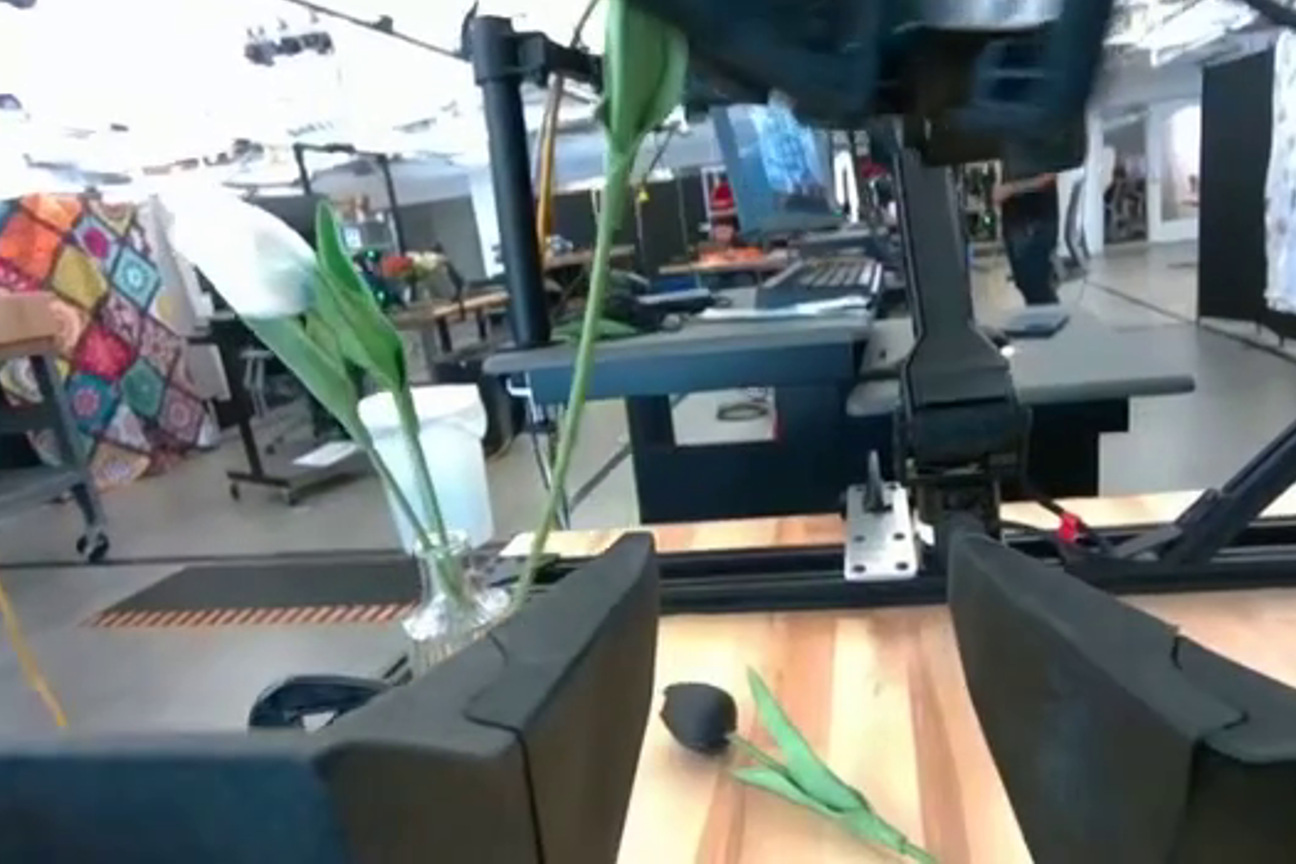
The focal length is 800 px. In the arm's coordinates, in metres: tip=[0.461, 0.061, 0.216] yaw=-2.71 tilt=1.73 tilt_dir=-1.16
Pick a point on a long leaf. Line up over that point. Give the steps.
Long leaf: pixel (813, 776)
Where the gripper would land: below the picture
Error right in the picture ≈ 0.003 m
Error up in the picture ≈ 0.231 m
Picture right, in the arm's axes = (cos(yaw), sin(yaw)) = (cos(-2.71), sin(-2.71)) = (-0.908, -0.418)
Picture up, in the arm's axes = (-sin(yaw), cos(yaw)) = (0.418, -0.908)
Move = error right * picture right + error up * picture up = 0.003 * (-0.908, -0.418) + 0.231 * (0.418, -0.908) = (0.094, -0.211) m
New position = tip + move = (0.461, 0.061) + (0.094, -0.211) = (0.555, -0.150) m
Length of the move = sqrt(0.094^2 + (-0.211)^2) = 0.231 m
Lined up before moving (within 0.02 m)? 0.231 >= 0.02, so no
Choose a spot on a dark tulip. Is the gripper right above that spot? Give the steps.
Dark tulip: pixel (697, 704)
Where the gripper would land: below the picture
Error right in the picture ≈ -0.052 m
Error up in the picture ≈ 0.279 m
Picture right, in the arm's axes = (cos(yaw), sin(yaw)) = (cos(-2.71), sin(-2.71)) = (-0.908, -0.418)
Picture up, in the arm's axes = (-sin(yaw), cos(yaw)) = (0.418, -0.908)
Move = error right * picture right + error up * picture up = -0.052 * (-0.908, -0.418) + 0.279 * (0.418, -0.908) = (0.164, -0.232) m
New position = tip + move = (0.461, 0.061) + (0.164, -0.232) = (0.625, -0.171) m
Length of the move = sqrt(0.164^2 + (-0.232)^2) = 0.284 m
Lined up (within 0.02 m)? 0.284 >= 0.02, so no
